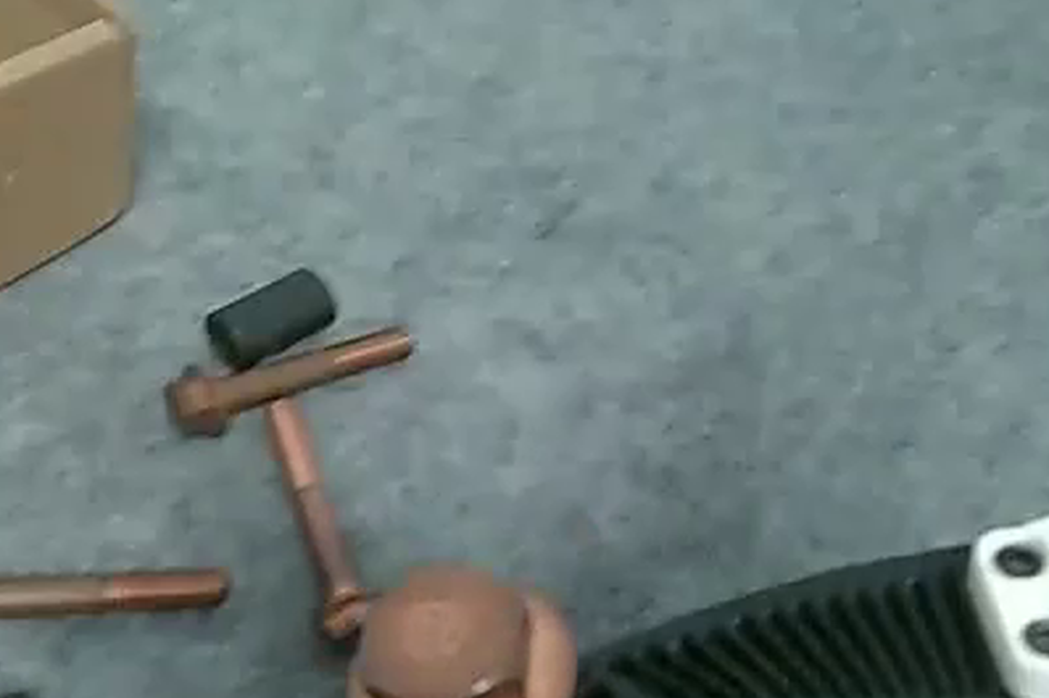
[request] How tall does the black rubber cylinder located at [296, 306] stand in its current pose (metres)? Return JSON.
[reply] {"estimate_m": 0.016}
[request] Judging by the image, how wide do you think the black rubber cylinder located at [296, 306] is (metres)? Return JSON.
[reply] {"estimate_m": 0.018}
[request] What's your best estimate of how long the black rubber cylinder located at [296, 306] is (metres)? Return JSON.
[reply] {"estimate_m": 0.036}
